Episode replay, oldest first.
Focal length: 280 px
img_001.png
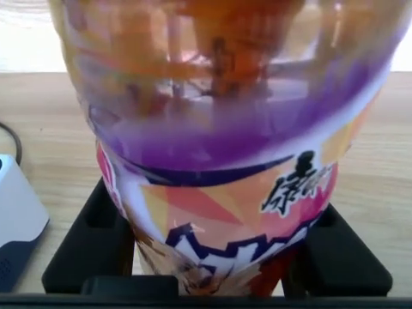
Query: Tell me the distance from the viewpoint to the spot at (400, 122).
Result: 311 mm
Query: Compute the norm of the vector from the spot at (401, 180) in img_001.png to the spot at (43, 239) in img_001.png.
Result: 297 mm
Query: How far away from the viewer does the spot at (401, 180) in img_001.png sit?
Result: 251 mm
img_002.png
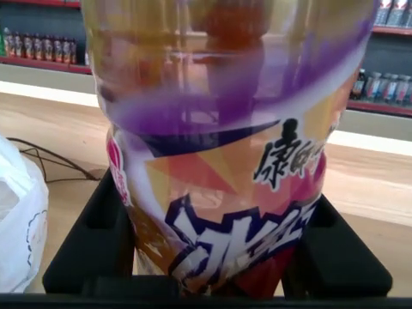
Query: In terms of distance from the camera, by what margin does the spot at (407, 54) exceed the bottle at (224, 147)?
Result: 1595 mm
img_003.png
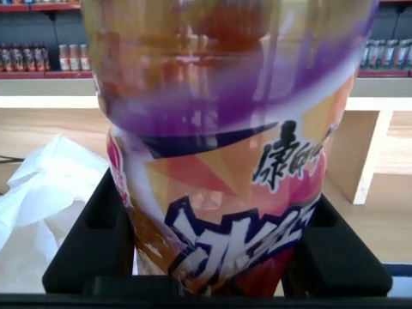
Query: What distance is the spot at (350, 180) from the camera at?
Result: 455 mm
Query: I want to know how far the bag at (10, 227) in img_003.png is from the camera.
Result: 296 mm
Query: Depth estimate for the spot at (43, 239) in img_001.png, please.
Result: 204 mm
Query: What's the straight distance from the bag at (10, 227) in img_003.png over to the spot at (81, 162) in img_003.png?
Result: 111 mm
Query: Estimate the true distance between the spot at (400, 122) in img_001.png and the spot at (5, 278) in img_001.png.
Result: 373 mm
